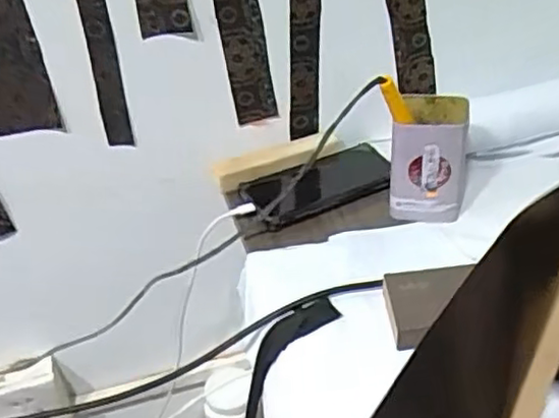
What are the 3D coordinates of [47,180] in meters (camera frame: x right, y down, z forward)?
(-0.244, -0.030, 0.747)

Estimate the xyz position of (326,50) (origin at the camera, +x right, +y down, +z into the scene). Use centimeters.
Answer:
(5.1, -17.1, 73.4)

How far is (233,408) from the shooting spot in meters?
0.910

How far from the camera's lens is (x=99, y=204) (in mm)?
769

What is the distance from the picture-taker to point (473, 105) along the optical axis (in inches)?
29.50

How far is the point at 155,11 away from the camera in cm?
67.2

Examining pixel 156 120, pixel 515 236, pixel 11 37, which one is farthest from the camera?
pixel 156 120

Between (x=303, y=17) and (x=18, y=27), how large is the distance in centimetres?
27.3

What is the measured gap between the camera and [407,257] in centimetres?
67.7

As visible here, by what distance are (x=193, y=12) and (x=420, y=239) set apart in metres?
0.317

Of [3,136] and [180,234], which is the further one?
[180,234]

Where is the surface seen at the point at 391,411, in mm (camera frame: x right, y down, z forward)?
(48, 87, 287)

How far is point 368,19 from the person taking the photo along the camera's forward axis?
710mm

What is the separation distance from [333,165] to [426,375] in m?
0.492

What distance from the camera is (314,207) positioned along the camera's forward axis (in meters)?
0.708

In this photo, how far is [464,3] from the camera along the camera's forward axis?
2.716 ft

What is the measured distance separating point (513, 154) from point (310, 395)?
1.255 feet

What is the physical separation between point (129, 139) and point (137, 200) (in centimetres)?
7.0

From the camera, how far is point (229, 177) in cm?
74.6

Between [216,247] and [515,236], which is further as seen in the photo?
[216,247]

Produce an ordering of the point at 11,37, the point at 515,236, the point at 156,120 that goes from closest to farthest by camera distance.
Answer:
the point at 515,236, the point at 11,37, the point at 156,120

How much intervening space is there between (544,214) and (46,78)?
1.708 ft

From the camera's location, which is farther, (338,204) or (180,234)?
(180,234)
